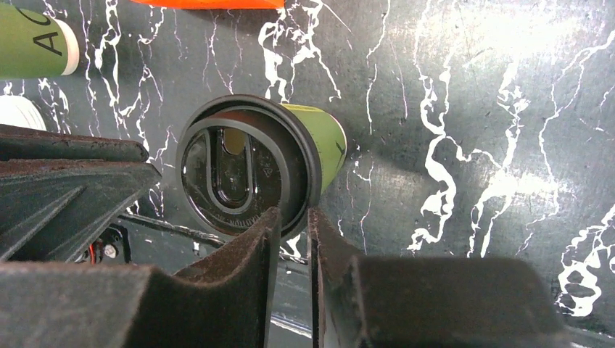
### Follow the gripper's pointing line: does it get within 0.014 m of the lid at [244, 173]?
no

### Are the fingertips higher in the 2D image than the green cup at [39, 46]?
no

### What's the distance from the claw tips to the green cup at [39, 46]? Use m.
0.35

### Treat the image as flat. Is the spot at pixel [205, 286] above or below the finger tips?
below

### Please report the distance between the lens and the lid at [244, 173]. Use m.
0.16

